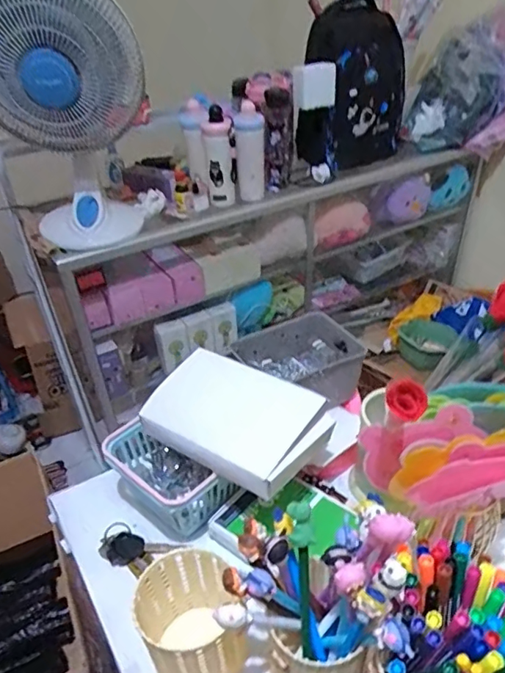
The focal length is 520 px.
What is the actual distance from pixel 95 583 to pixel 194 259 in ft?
3.513

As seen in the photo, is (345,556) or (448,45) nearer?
(345,556)

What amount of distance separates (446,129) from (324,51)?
1.519 feet

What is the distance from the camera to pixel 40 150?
1.301 m

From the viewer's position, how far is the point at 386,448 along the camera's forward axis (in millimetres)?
437

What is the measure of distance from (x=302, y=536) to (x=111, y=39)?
118.4 cm

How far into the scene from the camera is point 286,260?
65.31 inches

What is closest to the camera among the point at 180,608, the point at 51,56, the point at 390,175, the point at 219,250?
the point at 180,608

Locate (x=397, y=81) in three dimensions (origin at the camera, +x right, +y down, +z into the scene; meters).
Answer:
(0.422, -0.732, 1.591)

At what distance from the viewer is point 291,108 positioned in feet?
4.856

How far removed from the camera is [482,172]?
71.93 inches

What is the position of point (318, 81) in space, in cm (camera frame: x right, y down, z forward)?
(17.9, -67.9, 148.6)

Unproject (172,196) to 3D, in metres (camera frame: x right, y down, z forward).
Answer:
(-0.210, -0.367, 1.448)

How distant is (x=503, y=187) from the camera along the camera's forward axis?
1.880m

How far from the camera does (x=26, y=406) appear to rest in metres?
2.194

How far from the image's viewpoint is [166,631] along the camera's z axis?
0.464m

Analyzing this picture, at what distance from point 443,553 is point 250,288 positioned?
1.310m

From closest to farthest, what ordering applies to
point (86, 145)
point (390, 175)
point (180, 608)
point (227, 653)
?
point (227, 653)
point (180, 608)
point (86, 145)
point (390, 175)

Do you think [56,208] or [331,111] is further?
[331,111]

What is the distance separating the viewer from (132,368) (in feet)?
4.950

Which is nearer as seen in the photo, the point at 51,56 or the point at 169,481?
the point at 169,481

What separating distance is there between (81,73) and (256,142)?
456 mm

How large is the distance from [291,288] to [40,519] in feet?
3.656
